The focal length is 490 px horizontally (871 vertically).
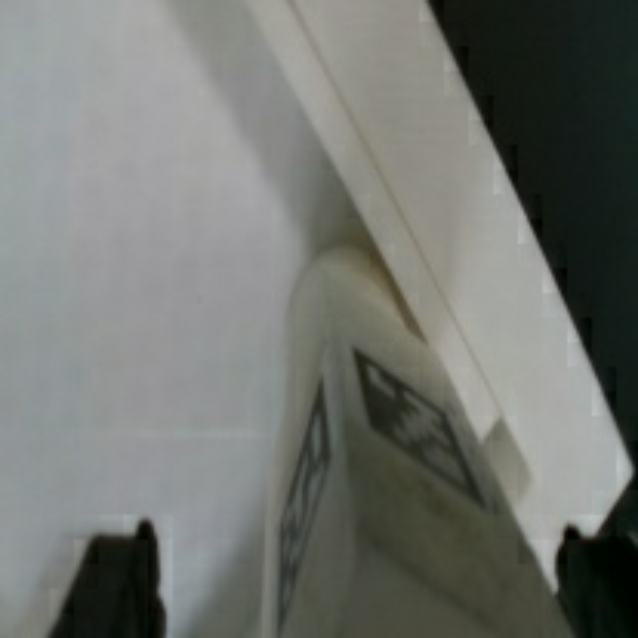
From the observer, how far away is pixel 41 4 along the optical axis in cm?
12.1

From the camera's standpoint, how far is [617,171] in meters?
0.139

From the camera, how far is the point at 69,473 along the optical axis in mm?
143

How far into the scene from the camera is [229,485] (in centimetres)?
14.7

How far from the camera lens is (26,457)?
0.464 ft

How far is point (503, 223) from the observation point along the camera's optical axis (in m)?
0.109

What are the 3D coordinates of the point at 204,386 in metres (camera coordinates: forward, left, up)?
(0.141, 0.033, -0.011)

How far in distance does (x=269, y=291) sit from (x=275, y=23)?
48 millimetres

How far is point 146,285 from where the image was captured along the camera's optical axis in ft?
0.443

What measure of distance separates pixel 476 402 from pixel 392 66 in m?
0.049

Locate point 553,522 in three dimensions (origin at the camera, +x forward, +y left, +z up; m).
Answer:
(0.124, -0.060, -0.029)

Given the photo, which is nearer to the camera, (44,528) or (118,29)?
(118,29)

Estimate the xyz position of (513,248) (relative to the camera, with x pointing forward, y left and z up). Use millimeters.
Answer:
(111, -44, 9)

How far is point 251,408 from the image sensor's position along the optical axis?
14.3 centimetres

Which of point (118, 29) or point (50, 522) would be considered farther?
point (50, 522)

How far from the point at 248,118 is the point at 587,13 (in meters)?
0.092

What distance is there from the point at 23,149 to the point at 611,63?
158 millimetres

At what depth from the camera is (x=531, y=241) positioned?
11.0cm

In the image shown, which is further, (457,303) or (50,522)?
(50,522)

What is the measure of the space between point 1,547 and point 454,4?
0.512 ft
